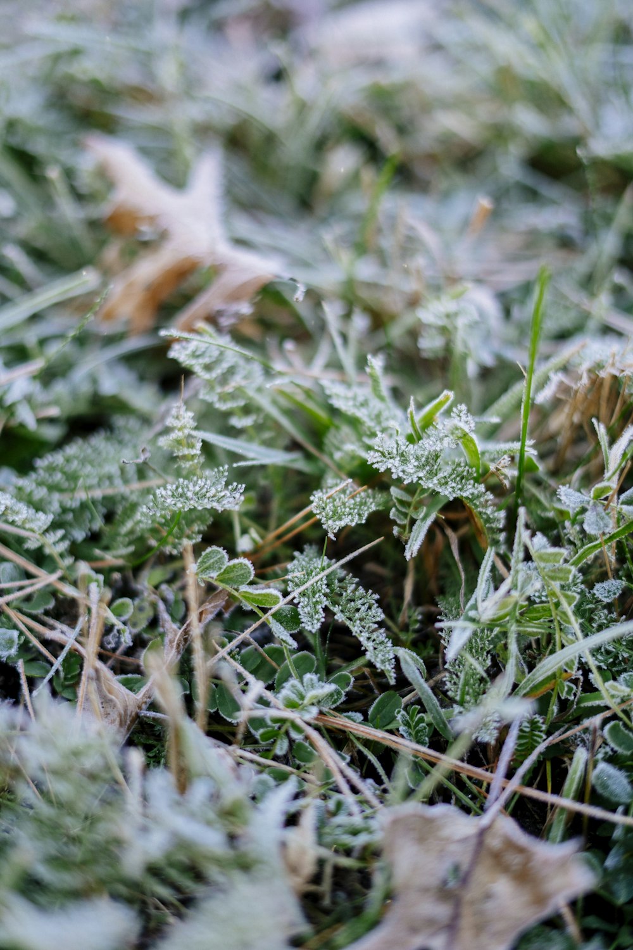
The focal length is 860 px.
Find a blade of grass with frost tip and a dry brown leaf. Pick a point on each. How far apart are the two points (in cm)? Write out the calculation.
Blade of grass with frost tip: pixel (530, 375), depth ≈ 19.9 cm
Dry brown leaf: pixel (178, 239), depth ≈ 27.2 cm
Difference across the image ≈ 10.7 cm
Depth difference = 27.2 − 19.9 = 7.3 cm
Total distance = √(difference across the image² + depth difference²) = √(10.7² + 7.3²) = 13.0 cm
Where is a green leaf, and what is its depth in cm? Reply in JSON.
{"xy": [570, 792], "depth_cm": 17.7}
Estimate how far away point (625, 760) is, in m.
0.182
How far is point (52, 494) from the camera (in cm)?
22.4
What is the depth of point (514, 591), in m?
0.185
